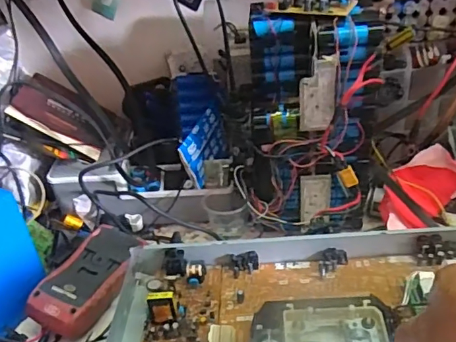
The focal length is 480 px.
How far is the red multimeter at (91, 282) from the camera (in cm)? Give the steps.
Edge pixels: (125, 232), (44, 330)
True size: about 16.3 cm
Size in pixels = sqrt((125 - 44)^2 + (330 - 232)^2) = 127 px
Distance from the camera = focal length * true size / size in pixels = 480 * 16.3 / 127 = 61.6 cm
